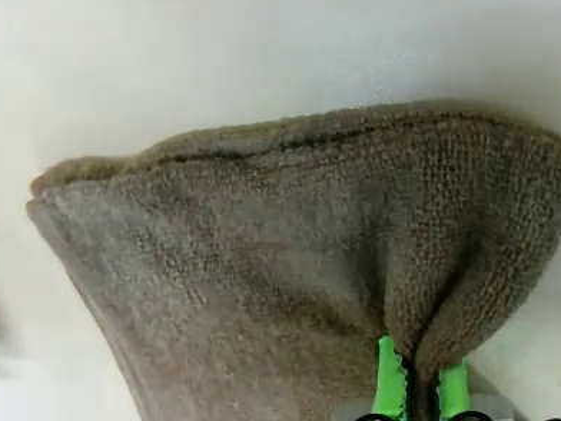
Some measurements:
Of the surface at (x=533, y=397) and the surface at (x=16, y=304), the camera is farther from the surface at (x=16, y=304).
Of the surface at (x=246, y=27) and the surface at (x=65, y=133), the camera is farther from the surface at (x=65, y=133).
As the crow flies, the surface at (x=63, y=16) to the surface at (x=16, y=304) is 0.120 metres.
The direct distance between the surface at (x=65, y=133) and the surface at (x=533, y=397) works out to 0.170 metres.
